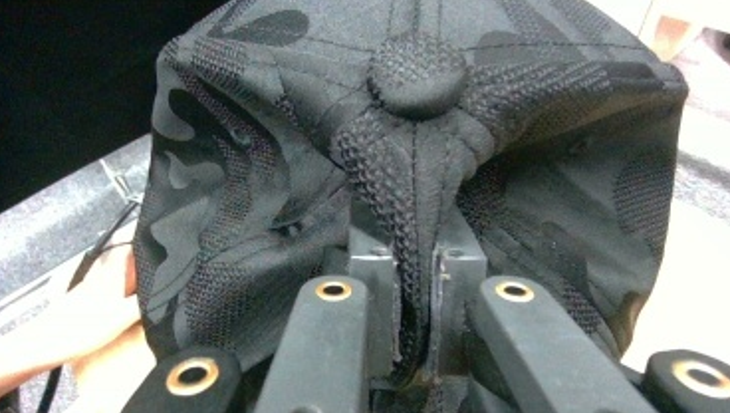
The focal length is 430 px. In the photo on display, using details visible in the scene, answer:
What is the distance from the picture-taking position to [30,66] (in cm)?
112.9

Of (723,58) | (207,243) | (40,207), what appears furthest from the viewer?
(723,58)

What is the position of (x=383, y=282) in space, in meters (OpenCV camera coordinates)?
(0.004, 0.016, 0.091)

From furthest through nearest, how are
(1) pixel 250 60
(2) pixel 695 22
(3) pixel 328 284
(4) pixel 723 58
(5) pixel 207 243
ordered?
(4) pixel 723 58 > (2) pixel 695 22 > (5) pixel 207 243 > (1) pixel 250 60 > (3) pixel 328 284

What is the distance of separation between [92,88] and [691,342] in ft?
4.891

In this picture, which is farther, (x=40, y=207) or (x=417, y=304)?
(x=40, y=207)

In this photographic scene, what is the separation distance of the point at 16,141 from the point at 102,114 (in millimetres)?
238

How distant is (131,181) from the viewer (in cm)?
145.4

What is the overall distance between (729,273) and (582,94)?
0.457m

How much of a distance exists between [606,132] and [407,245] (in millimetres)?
82

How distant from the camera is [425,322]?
3.72 inches

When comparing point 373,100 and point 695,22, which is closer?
point 373,100

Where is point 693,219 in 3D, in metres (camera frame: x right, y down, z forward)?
(0.358, 0.014, 0.472)

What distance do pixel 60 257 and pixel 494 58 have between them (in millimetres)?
1521

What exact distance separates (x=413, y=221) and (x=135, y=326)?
448 millimetres

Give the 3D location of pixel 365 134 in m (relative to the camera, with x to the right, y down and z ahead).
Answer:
(0.000, -0.016, 0.097)

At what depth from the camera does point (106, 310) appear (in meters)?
0.386

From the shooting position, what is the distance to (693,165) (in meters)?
1.294

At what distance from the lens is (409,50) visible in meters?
0.098

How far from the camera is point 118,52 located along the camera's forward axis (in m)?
1.239

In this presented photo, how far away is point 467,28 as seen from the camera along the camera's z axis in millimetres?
110

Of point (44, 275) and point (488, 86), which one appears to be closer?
point (488, 86)

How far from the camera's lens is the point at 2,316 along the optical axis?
3.844 feet
